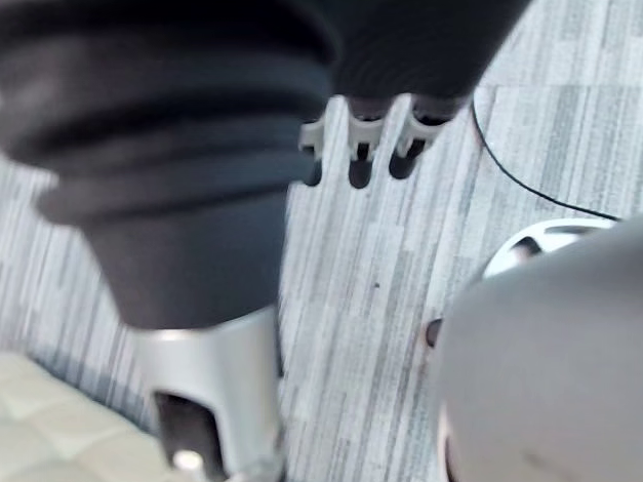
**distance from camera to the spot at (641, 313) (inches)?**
Close to 3.8 in.

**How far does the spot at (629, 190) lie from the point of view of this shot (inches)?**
Somewhere near 19.0 in.

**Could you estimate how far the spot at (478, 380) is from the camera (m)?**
Roughly 0.154 m from the viewpoint.

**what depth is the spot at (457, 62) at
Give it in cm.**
7.0 cm.

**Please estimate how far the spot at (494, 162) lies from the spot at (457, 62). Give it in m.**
0.571 m or so.

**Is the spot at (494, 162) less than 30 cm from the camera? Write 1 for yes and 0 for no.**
0

